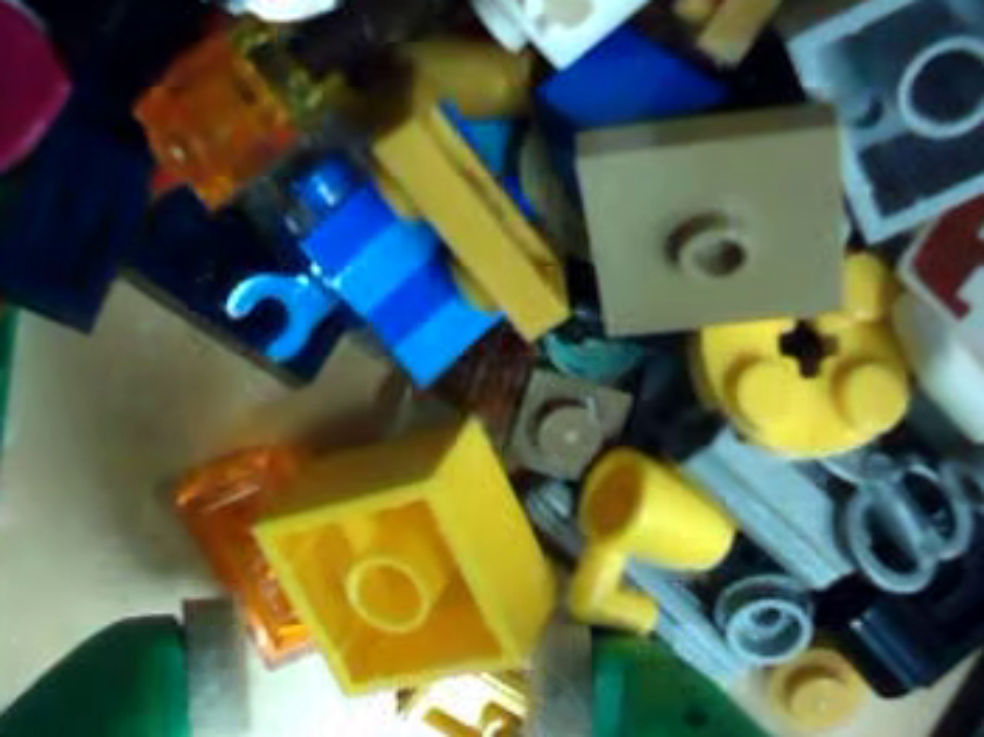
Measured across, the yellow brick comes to 0.02 m.
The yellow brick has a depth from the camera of 0.08 m.
